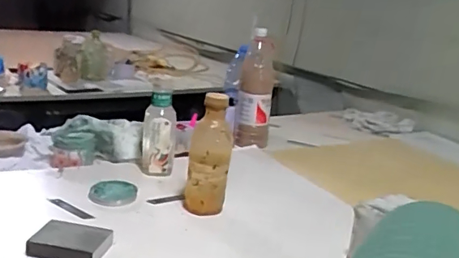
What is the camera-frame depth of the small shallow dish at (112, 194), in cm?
87.2
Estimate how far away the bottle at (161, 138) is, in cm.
97.8
